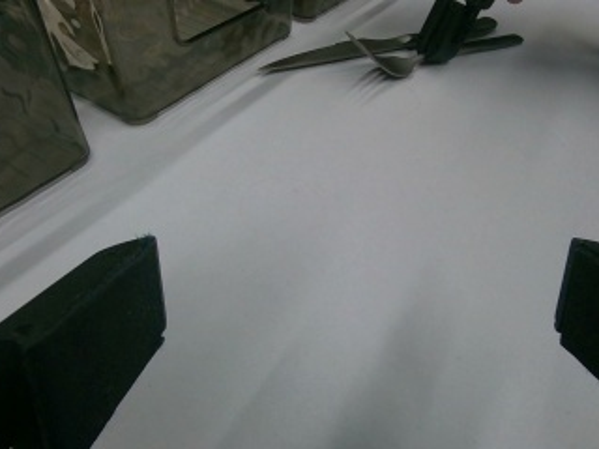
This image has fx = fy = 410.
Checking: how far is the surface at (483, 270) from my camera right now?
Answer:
17.6 cm
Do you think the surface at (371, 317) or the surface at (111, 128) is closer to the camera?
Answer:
the surface at (371, 317)
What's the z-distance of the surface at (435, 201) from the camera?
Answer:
20.2 cm
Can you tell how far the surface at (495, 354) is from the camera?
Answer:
15.0 cm
